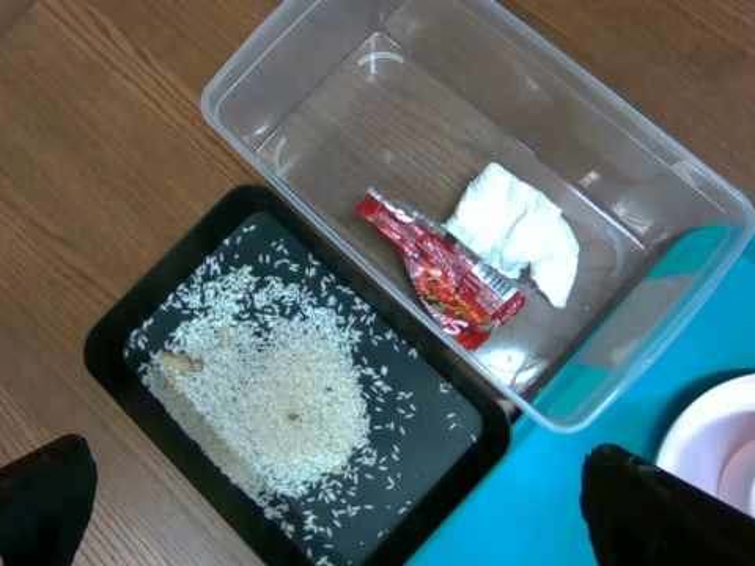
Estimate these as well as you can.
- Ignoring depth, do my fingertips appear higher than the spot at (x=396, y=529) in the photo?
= yes
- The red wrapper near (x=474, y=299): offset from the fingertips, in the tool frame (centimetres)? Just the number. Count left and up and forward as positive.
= -9.4, -9.6, 25.0
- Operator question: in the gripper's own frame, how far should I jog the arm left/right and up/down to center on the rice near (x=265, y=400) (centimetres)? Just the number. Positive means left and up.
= 6.0, -18.3
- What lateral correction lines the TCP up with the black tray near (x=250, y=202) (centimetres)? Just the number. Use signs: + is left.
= 7.4
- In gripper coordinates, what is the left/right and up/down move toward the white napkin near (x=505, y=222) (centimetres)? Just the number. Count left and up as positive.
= -11.9, -5.0
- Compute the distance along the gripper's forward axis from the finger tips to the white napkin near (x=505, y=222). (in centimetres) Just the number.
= 28.4
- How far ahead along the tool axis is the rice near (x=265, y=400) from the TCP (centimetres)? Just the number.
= 24.6
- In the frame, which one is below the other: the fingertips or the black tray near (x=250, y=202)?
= the fingertips
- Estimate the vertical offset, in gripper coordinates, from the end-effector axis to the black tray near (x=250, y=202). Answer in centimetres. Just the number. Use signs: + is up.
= -5.0
